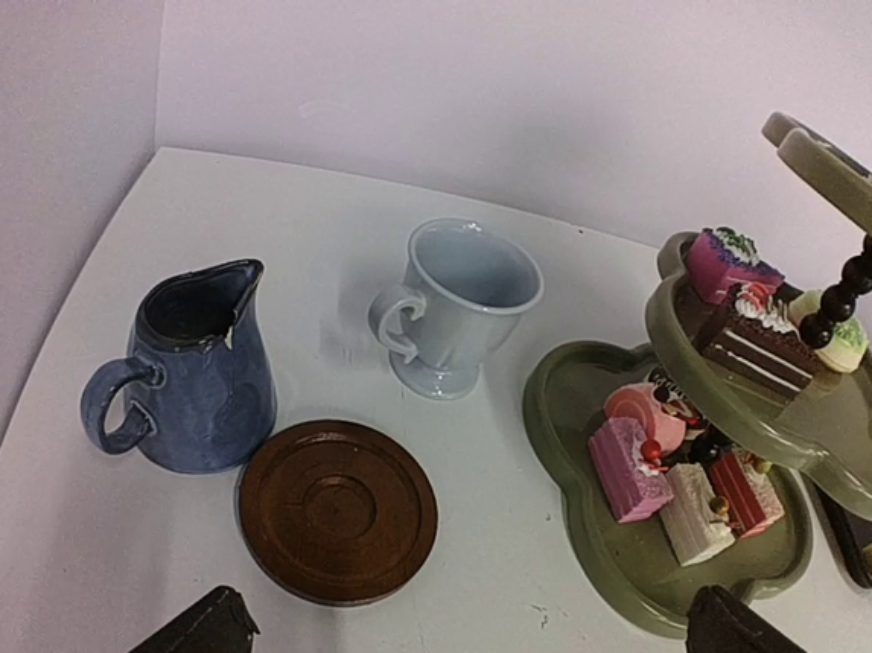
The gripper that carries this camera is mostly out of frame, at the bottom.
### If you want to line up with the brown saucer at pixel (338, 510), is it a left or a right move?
left

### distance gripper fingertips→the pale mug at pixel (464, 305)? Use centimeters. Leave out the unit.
20.5

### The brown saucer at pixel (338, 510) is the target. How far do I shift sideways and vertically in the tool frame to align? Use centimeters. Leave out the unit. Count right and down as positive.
-7.3, 10.2

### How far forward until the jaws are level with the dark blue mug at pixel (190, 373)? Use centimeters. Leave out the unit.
13.1

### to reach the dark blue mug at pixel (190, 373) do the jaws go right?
no

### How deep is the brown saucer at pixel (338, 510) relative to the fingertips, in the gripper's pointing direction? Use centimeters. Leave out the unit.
14.4

